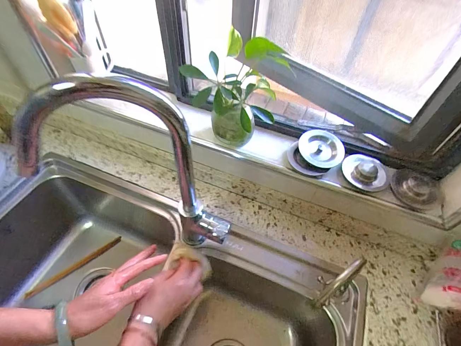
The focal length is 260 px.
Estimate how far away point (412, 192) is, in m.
0.459
